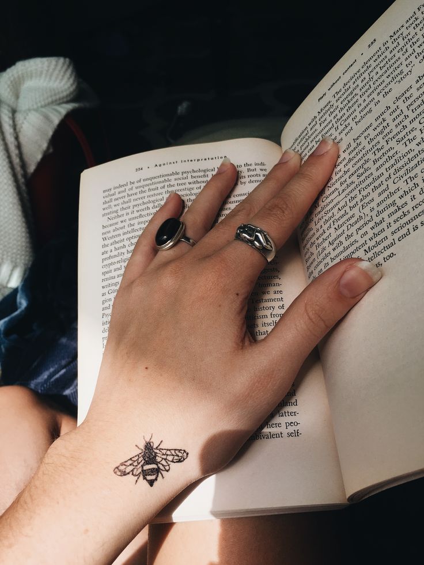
**Planning a pinch grasp on the black oval gemstone ring at (171, 234): how wide is it (cm)? Format: JSON**
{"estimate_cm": 1.7}

**If you measured the silver ring at (257, 240) with a tape, what would you get along its longest side (cm)? Format: JSON**
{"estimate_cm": 2.3}

**How far off is the black oval gemstone ring at (171, 234) from the silver ring at (257, 240) (cm)? Format: JSON**
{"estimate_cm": 5.1}

